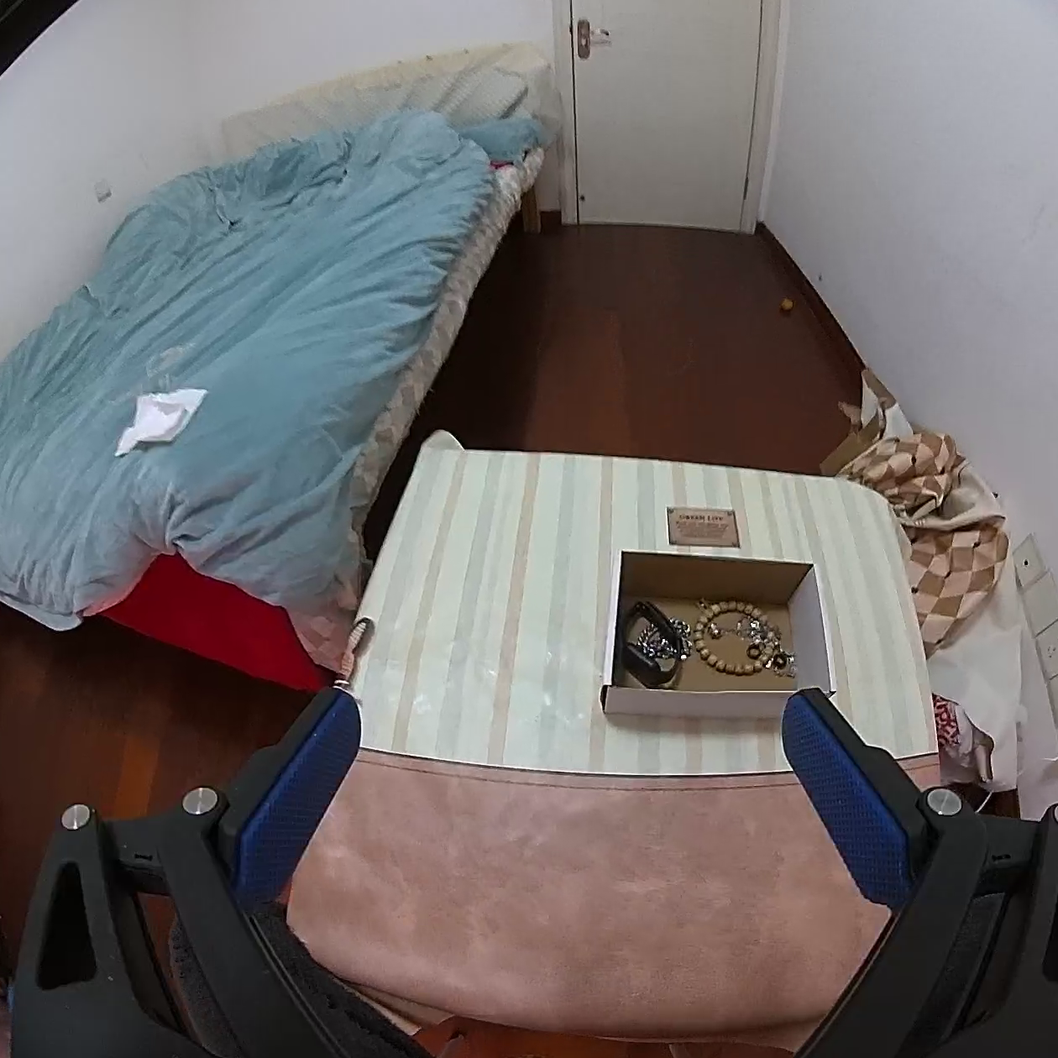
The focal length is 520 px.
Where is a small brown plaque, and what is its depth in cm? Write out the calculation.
Position in the image: (692, 526)
Edge pixels: (667, 526), (738, 528)
Size in pixels = √((738 − 667)² + (528 − 526)²) = 71 px
Actual size ≈ 7.7 cm
Distance from the camera = focal length × actual size ÷ size in pixels = 520 × 7.7 ÷ 71 = 56.4 cm
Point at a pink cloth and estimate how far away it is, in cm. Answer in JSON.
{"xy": [604, 905], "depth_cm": 32.5}
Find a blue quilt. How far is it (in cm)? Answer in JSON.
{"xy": [277, 280], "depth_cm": 67.7}
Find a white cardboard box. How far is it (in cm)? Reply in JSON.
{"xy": [669, 579], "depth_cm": 45.5}
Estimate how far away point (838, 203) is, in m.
1.271
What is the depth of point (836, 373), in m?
1.425
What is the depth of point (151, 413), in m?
0.429
